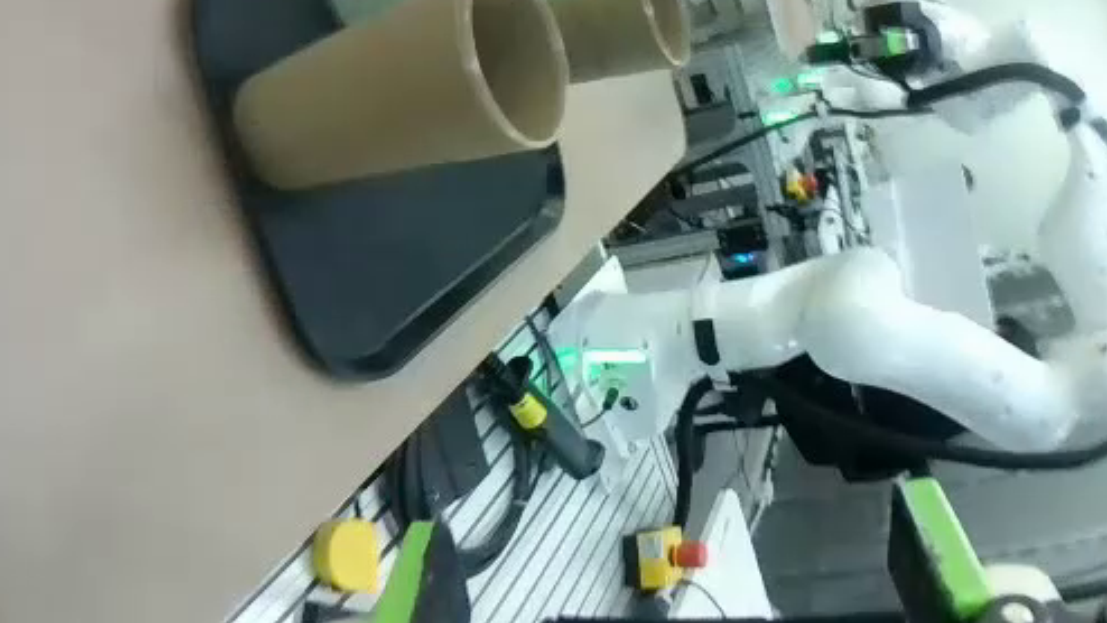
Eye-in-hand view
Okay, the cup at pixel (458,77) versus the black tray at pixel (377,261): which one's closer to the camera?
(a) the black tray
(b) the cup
(b)
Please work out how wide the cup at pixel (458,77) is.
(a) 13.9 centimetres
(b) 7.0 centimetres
(b)
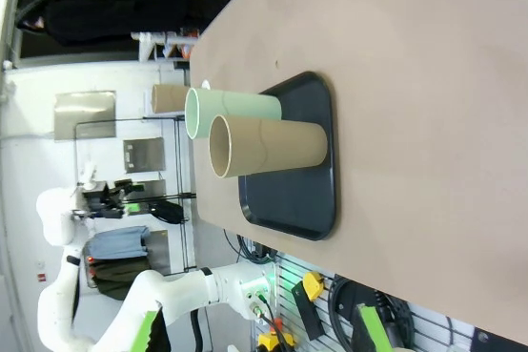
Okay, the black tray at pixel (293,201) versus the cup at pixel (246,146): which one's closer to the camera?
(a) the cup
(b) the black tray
(a)
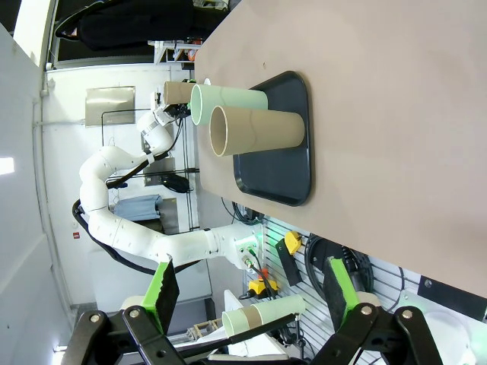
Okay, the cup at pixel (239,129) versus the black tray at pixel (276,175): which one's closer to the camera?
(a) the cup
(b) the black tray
(a)
